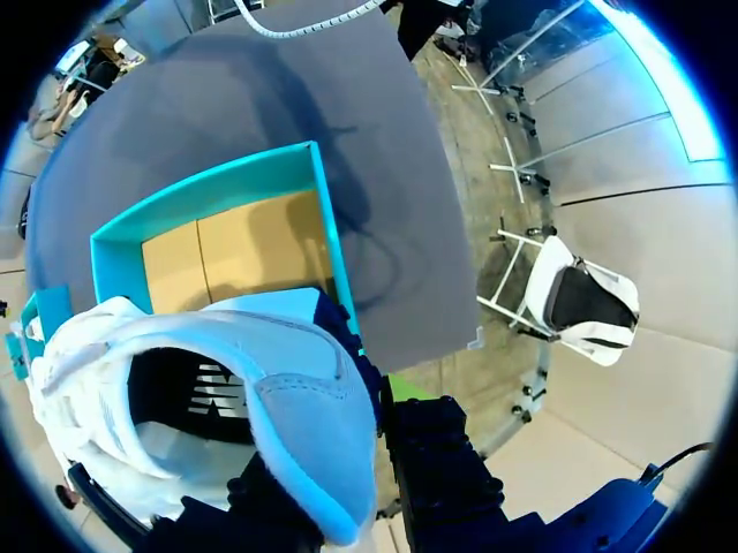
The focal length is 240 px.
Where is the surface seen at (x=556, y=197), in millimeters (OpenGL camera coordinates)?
(1237, 554, -1164)

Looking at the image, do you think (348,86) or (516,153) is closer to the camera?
(348,86)

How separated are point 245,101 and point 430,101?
128.3 centimetres

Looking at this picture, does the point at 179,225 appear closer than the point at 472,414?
Yes

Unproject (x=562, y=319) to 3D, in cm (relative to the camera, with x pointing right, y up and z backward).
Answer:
(81.1, -15.5, -76.6)

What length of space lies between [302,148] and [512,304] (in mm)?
1508

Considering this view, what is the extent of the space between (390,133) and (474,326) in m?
0.387

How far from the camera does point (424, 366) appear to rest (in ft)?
4.083

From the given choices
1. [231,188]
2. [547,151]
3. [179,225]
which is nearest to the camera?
[231,188]

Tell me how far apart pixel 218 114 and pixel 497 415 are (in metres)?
2.083

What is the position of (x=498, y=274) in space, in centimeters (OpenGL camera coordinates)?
(77.7, 4.5, -129.0)

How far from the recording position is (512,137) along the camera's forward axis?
1.253m

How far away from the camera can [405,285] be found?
39.8 centimetres

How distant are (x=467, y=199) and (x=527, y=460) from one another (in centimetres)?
180.9

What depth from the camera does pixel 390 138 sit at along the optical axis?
1.217ft

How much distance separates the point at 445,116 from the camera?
117.1 cm

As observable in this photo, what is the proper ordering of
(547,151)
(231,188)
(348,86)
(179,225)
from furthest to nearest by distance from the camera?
(547,151) → (348,86) → (179,225) → (231,188)

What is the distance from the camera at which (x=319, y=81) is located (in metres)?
0.341

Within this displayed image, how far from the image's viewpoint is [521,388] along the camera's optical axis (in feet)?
4.651

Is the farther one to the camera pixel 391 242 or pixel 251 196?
pixel 391 242

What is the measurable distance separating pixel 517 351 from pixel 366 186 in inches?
61.20

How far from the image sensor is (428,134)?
1.252 ft

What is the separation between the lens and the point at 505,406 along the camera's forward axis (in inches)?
55.21
